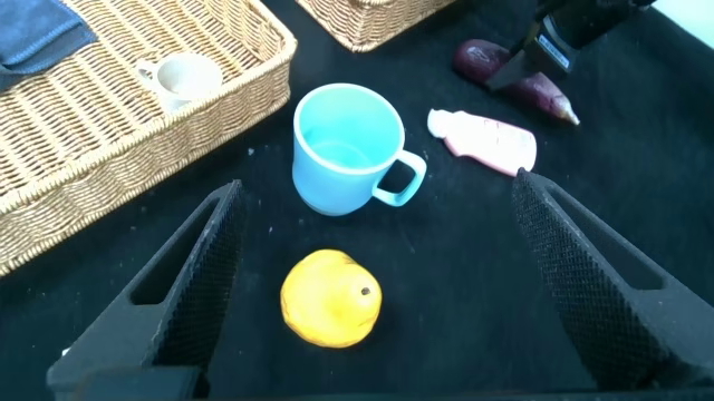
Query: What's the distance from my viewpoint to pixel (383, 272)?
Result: Roughly 31.5cm.
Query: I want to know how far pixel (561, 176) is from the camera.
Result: Estimated at 40.6cm.
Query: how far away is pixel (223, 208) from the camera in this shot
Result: Roughly 10.2cm.
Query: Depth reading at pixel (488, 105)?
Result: Its depth is about 43.3cm.
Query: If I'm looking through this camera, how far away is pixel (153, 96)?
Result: The depth is 33.4cm.
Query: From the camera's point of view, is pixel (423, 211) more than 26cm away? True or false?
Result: True.
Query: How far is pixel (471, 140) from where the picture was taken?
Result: The depth is 37.1cm.
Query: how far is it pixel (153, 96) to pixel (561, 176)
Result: Close to 43.5cm.
